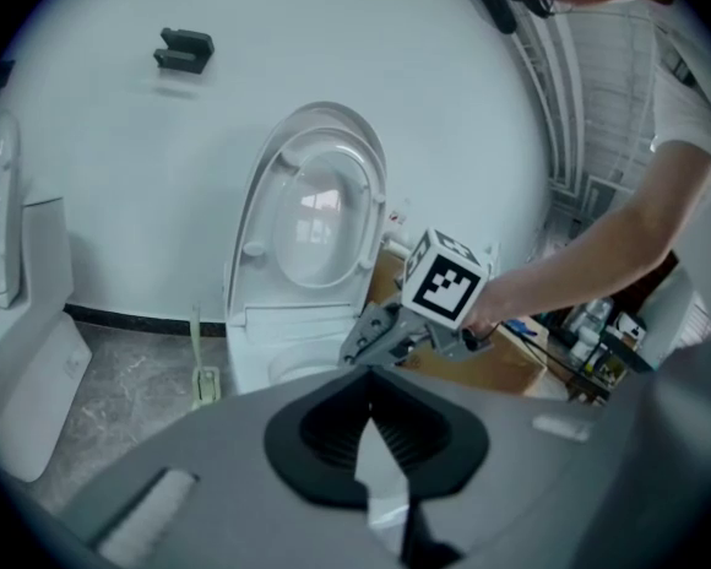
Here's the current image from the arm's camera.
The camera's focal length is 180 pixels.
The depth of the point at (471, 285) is 16 cm.
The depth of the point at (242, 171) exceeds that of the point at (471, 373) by 18 cm.
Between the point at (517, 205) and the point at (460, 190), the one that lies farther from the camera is the point at (517, 205).
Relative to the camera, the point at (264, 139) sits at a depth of 49 cm.
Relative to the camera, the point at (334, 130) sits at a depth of 33 cm.
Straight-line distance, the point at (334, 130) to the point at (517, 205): 233 cm.
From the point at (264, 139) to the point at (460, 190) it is 113 cm.
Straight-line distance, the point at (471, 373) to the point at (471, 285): 30 cm.
